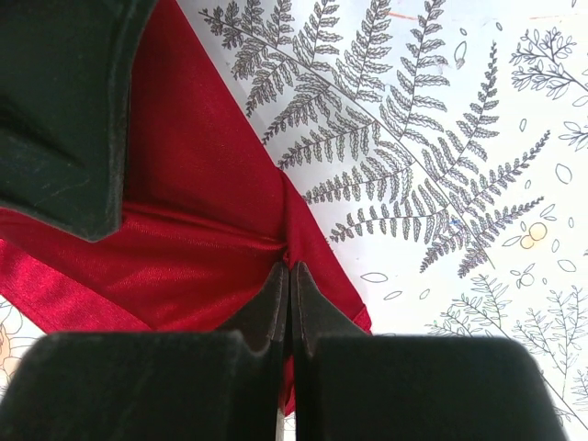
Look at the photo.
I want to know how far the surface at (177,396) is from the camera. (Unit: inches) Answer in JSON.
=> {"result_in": 1.2}
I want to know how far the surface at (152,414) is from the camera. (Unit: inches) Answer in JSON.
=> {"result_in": 1.2}
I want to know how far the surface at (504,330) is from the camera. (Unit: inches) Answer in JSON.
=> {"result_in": 7.0}
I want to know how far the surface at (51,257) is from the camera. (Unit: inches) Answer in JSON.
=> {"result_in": 6.1}
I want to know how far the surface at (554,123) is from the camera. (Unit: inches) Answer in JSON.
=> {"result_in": 5.7}
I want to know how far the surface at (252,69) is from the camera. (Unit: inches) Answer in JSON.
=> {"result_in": 5.5}
